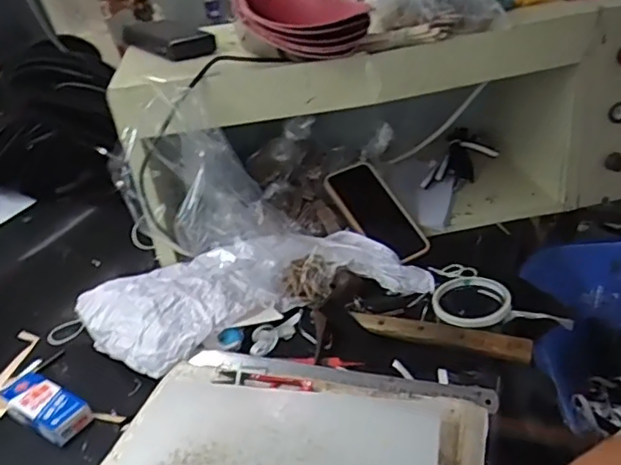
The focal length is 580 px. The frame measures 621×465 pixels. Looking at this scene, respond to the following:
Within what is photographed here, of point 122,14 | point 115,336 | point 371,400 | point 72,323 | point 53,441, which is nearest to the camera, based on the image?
point 371,400

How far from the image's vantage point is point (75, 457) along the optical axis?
0.558 metres

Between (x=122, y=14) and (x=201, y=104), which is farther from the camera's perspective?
(x=122, y=14)

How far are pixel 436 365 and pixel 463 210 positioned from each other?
322mm

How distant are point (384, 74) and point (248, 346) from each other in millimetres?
356

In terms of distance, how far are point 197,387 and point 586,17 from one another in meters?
0.621

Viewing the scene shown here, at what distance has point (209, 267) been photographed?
0.735 meters

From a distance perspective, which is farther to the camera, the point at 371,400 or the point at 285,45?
the point at 285,45

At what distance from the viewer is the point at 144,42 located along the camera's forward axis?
2.701 feet

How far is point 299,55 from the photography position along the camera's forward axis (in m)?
0.670

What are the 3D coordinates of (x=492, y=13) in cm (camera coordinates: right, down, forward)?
(22.5, -27.0, 70.9)

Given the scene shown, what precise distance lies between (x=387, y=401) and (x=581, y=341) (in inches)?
17.70

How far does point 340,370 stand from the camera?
1.974ft

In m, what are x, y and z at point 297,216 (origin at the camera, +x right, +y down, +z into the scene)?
(-0.017, -0.021, 0.776)

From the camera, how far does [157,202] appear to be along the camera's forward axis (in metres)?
0.706

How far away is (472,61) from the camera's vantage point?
67.9 centimetres

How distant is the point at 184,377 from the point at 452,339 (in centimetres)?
27.9

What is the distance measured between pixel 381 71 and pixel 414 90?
46 millimetres

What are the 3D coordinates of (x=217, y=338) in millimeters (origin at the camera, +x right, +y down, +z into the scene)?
(-102, 116, 638)

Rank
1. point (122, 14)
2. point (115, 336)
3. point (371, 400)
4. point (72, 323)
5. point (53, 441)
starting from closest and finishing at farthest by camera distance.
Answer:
point (371, 400), point (53, 441), point (115, 336), point (72, 323), point (122, 14)

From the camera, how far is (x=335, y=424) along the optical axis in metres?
0.485

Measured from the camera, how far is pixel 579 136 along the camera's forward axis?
755mm
